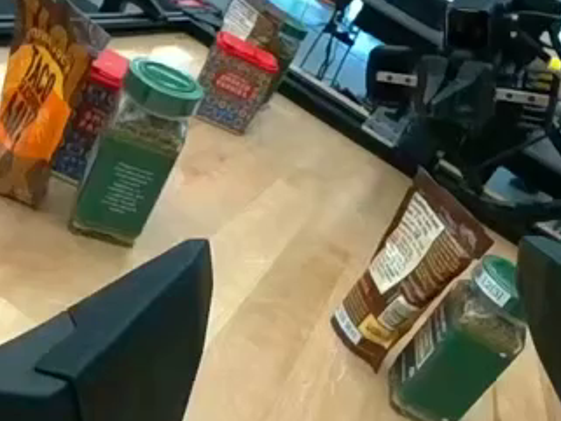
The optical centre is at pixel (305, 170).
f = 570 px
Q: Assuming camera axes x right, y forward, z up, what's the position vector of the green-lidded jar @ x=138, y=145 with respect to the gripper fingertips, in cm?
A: (-10.1, 20.2, 3.2)
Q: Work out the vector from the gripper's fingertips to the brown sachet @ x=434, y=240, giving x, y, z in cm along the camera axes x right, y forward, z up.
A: (6.8, 23.4, -2.3)
